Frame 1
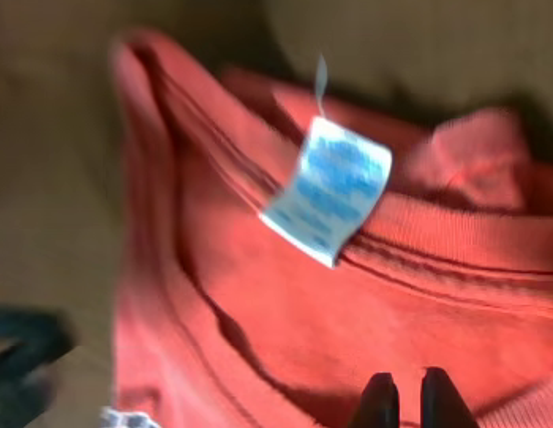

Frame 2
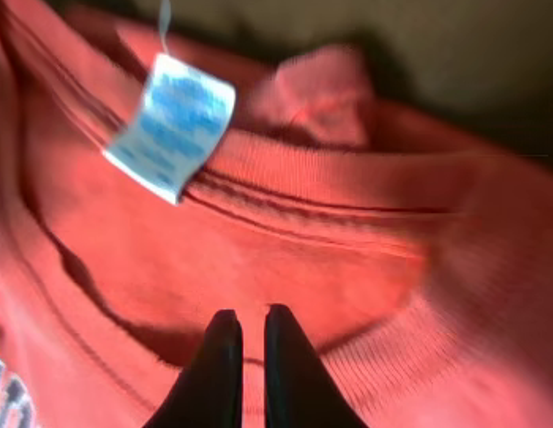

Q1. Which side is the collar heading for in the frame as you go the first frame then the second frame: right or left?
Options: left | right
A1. left

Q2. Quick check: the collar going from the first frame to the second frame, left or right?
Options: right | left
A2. left

